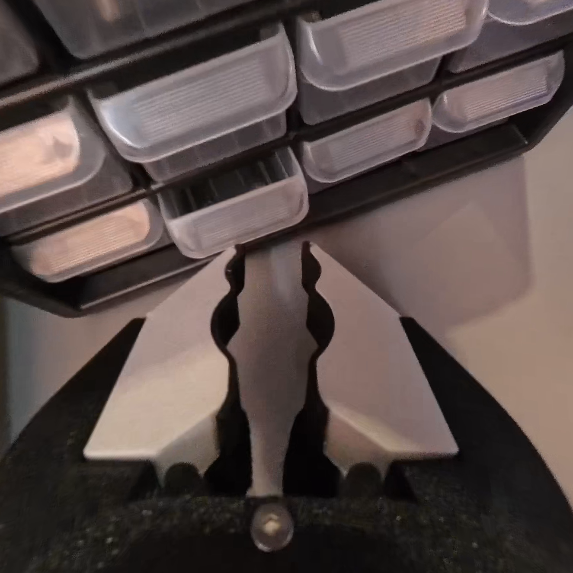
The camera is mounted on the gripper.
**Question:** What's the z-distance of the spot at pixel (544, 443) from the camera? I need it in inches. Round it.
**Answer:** Roughly 6 in.

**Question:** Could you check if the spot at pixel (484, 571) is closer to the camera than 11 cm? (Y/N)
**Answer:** Y

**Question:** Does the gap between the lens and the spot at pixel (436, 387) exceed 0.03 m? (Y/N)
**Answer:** Y

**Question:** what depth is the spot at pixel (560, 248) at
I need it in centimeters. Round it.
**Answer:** Roughly 18 cm.

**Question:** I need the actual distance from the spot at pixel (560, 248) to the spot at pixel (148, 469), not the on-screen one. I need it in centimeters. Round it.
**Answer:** They're about 21 cm apart.

